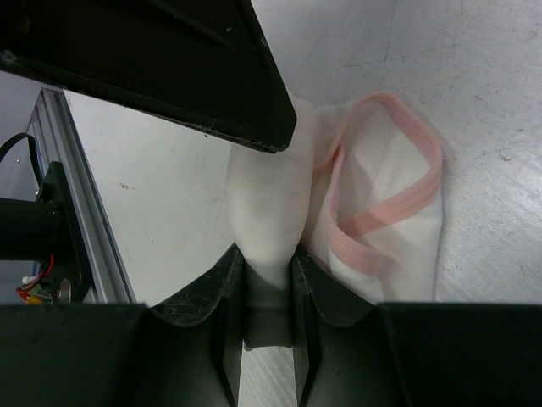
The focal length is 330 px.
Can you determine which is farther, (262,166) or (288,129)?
(262,166)

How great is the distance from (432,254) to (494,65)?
2.66 inches

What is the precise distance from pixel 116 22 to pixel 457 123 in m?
0.110

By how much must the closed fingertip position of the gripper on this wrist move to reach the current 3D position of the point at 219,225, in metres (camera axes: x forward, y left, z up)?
(0.045, 0.026, 0.005)

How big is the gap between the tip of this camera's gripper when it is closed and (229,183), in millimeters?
32

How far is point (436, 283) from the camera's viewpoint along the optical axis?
11.4 centimetres

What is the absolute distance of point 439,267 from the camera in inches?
4.49

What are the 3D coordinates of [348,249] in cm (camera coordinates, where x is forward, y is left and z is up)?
(12.6, -3.0, -1.8)

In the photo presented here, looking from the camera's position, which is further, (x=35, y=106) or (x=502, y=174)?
(x=35, y=106)

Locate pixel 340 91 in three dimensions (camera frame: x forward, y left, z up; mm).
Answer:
(152, -32, 51)

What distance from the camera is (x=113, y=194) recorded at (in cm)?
29.8

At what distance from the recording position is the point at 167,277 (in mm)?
222

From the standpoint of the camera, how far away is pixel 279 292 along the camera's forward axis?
12.8 centimetres

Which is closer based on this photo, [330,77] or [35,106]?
[330,77]

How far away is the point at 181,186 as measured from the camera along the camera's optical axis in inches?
8.92

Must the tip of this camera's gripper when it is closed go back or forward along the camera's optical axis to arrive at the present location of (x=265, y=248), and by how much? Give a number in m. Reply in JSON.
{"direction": "back", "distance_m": 0.023}

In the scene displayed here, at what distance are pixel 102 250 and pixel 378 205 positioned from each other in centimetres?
26.1

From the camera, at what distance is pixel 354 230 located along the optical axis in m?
0.131

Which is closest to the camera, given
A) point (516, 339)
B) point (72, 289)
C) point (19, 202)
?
point (516, 339)

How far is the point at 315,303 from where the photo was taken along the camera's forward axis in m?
0.080

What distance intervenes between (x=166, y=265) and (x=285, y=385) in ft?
0.379

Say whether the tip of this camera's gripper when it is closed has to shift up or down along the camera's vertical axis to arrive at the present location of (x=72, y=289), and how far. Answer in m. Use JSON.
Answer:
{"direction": "down", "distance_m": 0.062}

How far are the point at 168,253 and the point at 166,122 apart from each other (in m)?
0.100

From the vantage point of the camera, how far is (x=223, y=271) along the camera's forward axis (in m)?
0.105

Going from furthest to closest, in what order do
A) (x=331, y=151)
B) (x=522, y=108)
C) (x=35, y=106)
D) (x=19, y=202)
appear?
(x=35, y=106) > (x=19, y=202) > (x=331, y=151) > (x=522, y=108)

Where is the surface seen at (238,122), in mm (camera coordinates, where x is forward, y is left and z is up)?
(96, 9, 23)

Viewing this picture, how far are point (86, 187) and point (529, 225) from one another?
0.376 m
